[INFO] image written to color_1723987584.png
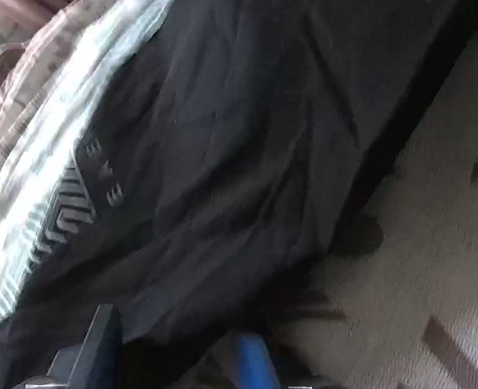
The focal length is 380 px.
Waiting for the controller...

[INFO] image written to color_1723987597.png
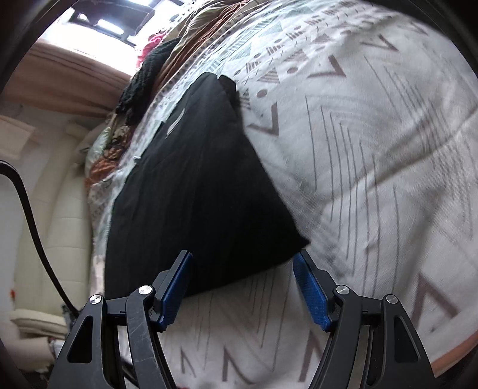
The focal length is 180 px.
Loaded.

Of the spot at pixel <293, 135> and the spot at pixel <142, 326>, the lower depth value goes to the spot at pixel <142, 326>.
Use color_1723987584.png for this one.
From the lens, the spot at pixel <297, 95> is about 4.7 inches away.
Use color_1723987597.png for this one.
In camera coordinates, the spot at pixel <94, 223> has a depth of 32.5 inches.
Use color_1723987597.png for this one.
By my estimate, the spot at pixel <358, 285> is 3.0 inches from the camera.
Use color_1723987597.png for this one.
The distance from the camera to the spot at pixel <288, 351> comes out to 3.4 inches.
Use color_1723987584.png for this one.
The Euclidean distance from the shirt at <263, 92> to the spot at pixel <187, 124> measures 1.4 inches.
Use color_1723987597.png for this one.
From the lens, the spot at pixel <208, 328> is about 5.4 inches away.
